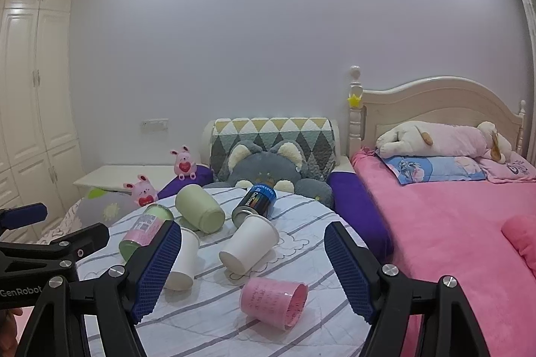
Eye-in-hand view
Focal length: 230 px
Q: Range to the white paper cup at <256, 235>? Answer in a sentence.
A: It's about 34.7 cm away.
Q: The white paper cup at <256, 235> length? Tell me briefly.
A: Around 10.0 cm long.
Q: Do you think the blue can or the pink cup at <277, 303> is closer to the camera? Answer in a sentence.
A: The pink cup is closer to the camera.
